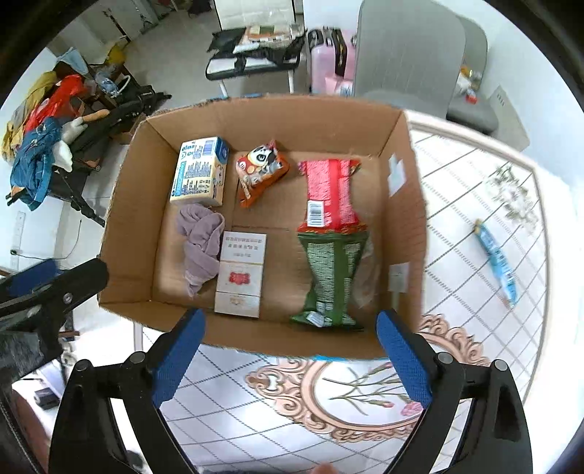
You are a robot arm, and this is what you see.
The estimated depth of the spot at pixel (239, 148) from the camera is 31.1 centimetres.
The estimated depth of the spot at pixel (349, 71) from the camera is 72.6 centimetres.
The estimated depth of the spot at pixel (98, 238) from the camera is 117.2 centimetres.
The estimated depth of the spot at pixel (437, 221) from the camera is 28.1 centimetres.
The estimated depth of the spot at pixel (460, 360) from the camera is 24.4 centimetres.
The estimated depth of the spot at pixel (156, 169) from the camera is 28.2 centimetres.
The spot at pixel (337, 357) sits 15.7 centimetres from the camera.
